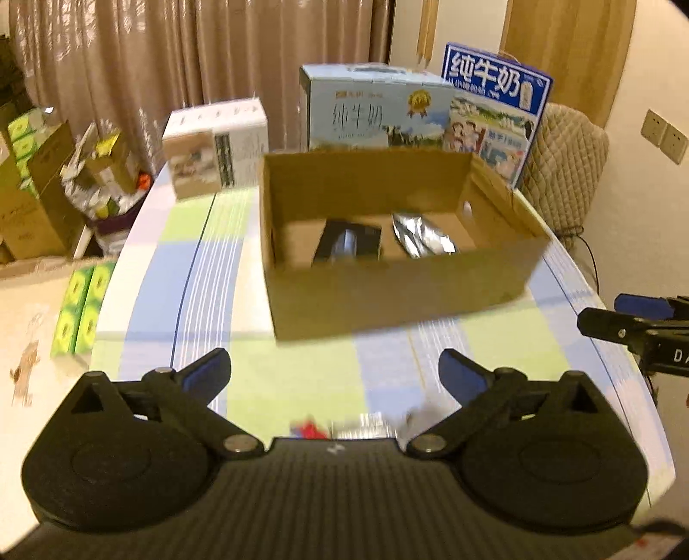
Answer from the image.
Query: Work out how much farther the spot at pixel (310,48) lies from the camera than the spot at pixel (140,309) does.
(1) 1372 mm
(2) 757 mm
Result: 2
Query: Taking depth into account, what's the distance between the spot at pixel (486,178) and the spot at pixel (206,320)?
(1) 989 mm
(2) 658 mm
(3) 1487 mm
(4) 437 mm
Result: 4
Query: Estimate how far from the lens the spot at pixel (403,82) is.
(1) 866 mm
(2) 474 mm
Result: 2
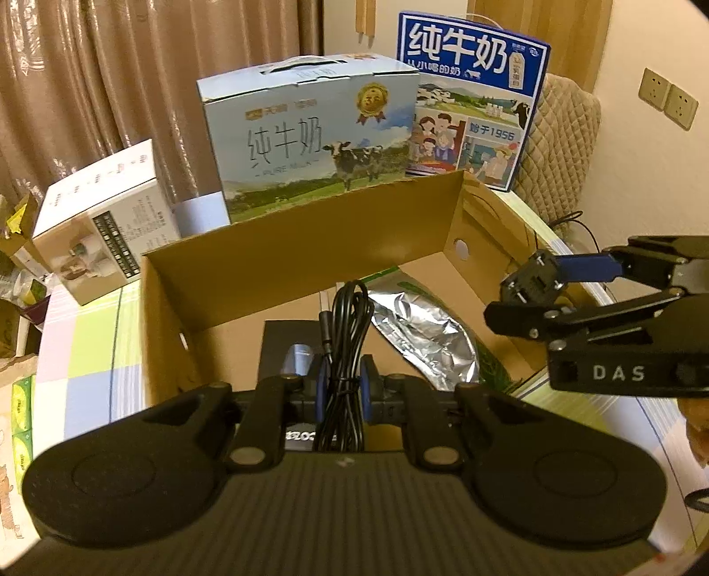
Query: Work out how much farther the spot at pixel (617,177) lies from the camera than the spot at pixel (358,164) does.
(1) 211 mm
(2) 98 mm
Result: 1
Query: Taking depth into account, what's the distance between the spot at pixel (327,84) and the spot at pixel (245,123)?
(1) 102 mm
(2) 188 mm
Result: 1
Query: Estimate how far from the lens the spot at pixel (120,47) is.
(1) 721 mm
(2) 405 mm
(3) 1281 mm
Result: 1
